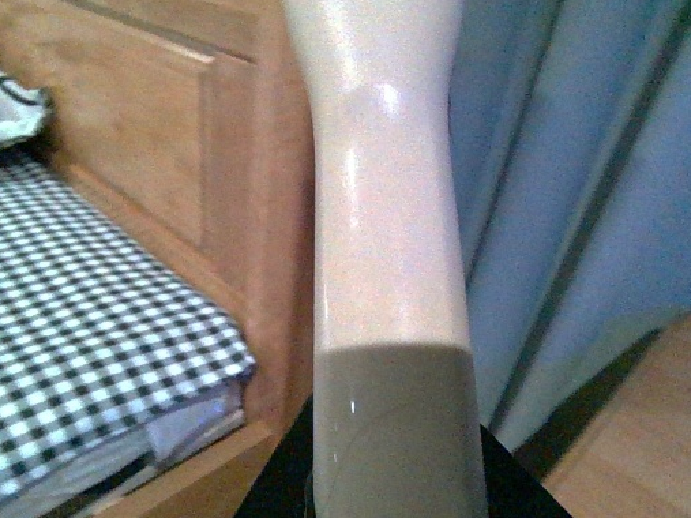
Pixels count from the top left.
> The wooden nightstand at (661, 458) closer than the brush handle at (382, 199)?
no
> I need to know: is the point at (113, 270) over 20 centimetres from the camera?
yes
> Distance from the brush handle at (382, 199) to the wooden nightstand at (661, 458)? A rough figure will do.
59 centimetres
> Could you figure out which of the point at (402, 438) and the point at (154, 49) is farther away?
the point at (154, 49)
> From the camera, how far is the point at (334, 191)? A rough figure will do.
9 centimetres
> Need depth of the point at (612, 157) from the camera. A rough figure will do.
68 centimetres
